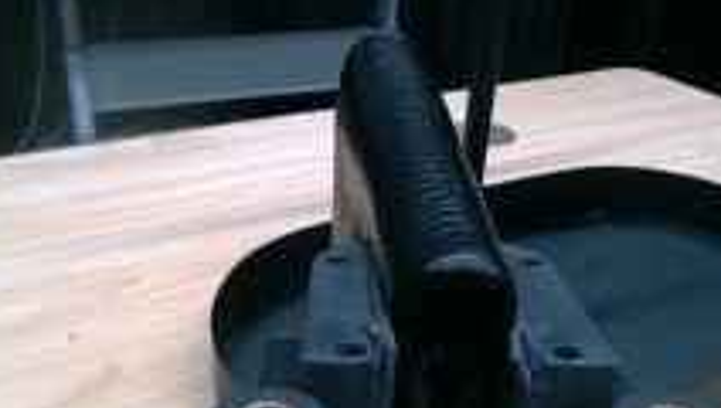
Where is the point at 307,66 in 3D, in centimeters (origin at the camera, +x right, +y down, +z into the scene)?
(-12.9, -33.4, 184.1)

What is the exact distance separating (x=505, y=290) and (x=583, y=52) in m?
1.709

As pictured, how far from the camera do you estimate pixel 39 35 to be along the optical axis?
1.729 metres

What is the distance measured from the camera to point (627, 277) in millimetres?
364

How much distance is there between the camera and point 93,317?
12.47 inches

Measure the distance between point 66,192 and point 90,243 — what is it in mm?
66

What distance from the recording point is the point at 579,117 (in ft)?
1.919

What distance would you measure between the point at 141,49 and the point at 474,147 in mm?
1470

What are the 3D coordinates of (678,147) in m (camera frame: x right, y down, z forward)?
(0.228, -0.040, 0.534)

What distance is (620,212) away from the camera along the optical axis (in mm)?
421

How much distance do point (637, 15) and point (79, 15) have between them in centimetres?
122.7

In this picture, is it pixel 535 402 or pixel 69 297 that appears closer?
pixel 535 402

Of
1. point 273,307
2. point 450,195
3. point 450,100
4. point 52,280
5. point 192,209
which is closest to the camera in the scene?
point 450,195

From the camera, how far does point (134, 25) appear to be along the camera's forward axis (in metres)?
1.858

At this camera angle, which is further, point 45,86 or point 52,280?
point 45,86

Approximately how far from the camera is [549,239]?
1.285 feet

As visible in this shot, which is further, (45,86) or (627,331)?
(45,86)

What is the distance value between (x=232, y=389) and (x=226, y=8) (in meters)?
1.847

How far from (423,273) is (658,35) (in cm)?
158.2

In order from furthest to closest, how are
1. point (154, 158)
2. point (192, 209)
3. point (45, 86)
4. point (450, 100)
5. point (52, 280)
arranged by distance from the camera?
point (45, 86)
point (450, 100)
point (154, 158)
point (192, 209)
point (52, 280)

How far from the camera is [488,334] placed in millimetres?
84

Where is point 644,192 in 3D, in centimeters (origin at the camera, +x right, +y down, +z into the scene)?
(15.8, -0.6, 41.4)

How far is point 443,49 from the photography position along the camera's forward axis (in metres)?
2.342
